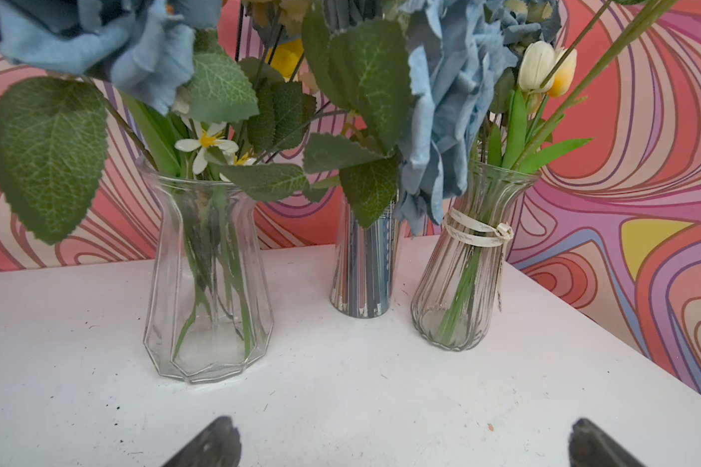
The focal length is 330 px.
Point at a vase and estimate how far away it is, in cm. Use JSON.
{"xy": [453, 300], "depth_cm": 39.2}
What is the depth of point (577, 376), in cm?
42.0
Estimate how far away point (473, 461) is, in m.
0.294
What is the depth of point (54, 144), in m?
0.109
